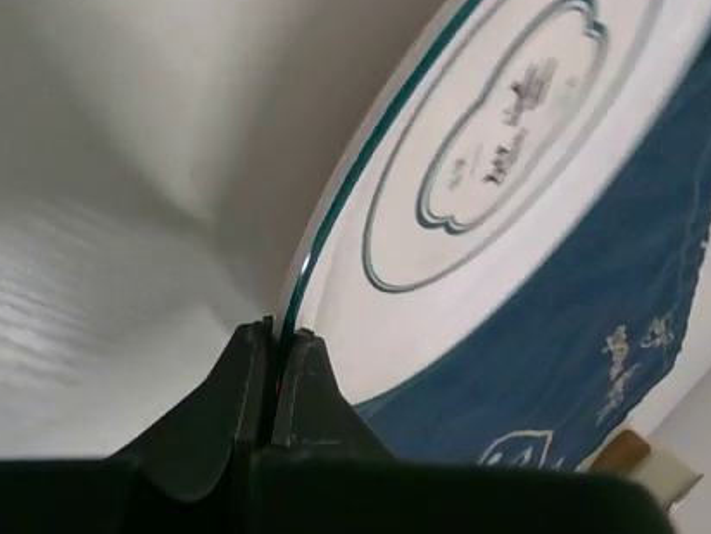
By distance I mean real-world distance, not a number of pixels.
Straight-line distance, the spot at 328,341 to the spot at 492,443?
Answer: About 234 mm, straight-line.
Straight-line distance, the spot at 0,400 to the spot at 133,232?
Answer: About 49 mm, straight-line.
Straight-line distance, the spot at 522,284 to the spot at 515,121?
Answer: About 102 mm, straight-line.
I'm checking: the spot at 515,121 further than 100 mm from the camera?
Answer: Yes.
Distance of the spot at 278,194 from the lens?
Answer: Approximately 152 mm.
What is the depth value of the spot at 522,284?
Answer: About 284 mm from the camera.
